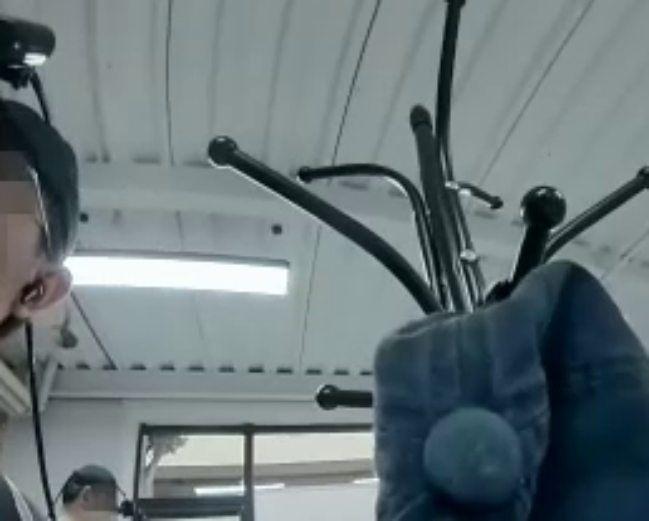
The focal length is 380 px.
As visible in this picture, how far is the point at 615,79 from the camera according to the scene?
136.3cm

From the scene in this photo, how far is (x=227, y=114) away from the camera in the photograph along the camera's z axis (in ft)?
5.63

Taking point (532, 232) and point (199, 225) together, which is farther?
point (199, 225)

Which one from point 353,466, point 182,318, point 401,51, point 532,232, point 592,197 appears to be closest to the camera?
point 532,232

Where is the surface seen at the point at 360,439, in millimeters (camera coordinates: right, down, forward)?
(251, 1580, 3247)

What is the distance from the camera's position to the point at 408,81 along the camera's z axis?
156.3 cm

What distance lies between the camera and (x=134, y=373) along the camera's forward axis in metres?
3.12

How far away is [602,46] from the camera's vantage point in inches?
50.84

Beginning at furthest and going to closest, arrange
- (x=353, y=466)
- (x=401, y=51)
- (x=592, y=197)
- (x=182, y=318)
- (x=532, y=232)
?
(x=353, y=466) → (x=182, y=318) → (x=592, y=197) → (x=401, y=51) → (x=532, y=232)

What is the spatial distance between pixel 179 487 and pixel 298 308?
183.5cm

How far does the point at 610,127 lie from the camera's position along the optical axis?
1514 millimetres

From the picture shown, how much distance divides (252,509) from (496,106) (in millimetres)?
3169

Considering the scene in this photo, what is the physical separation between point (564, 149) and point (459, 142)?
20.50 inches

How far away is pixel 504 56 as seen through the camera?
1427mm

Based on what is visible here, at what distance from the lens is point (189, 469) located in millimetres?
3025

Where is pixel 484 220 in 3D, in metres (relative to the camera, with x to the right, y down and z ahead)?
(0.822, -0.249, 1.982)

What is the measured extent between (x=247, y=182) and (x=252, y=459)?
228.6 cm

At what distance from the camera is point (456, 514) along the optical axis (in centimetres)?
7.0

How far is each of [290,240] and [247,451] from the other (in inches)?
75.53

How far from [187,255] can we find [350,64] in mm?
1008

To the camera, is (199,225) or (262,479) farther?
(262,479)

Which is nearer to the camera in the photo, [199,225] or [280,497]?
[199,225]

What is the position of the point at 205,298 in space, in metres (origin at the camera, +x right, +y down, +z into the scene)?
(-0.746, 0.210, 2.547)
